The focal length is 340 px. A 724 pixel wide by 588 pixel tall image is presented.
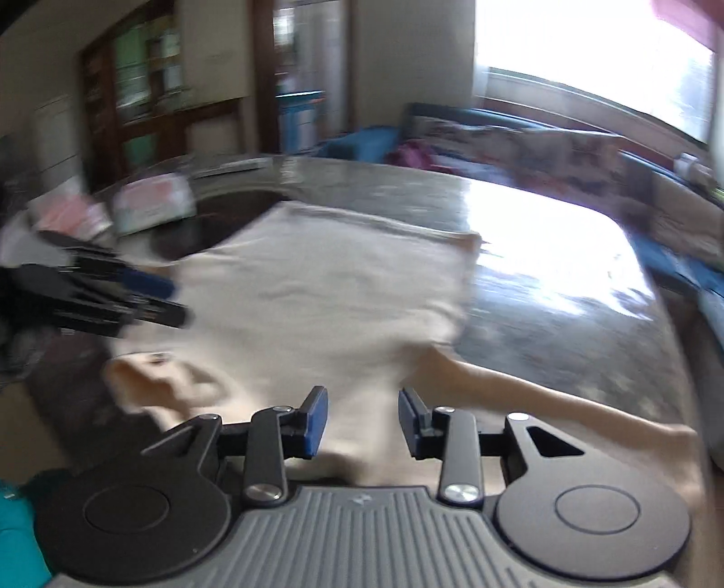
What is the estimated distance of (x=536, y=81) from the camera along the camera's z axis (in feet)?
6.060

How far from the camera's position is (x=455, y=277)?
0.308 metres

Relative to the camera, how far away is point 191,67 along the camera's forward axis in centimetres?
203.3

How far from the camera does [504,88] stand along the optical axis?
192.0cm

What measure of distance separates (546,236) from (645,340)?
213 mm

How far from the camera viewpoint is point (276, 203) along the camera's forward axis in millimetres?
484

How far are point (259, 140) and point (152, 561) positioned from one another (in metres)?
2.864

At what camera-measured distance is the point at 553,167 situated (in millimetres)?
1456

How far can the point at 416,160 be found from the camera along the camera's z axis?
4.803 feet

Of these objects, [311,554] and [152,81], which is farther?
[152,81]

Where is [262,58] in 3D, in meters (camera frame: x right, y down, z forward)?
(-0.755, -1.948, 1.917)

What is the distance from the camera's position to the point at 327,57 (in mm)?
3417

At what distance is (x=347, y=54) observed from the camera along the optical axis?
1.703m

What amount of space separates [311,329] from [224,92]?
9.309 ft

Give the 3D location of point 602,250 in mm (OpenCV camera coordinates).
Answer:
(347, -93, 390)

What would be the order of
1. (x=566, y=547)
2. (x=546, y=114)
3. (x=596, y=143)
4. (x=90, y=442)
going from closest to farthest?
(x=566, y=547)
(x=90, y=442)
(x=596, y=143)
(x=546, y=114)

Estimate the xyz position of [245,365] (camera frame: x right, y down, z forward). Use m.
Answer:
(-0.082, 0.035, 0.223)

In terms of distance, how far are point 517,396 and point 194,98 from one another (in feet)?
10.552

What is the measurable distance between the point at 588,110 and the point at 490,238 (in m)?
2.465

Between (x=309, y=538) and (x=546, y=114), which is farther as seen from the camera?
(x=546, y=114)

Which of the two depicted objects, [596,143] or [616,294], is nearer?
[616,294]

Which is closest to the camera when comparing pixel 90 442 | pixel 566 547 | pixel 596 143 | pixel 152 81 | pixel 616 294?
pixel 566 547

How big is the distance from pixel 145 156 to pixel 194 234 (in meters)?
4.273
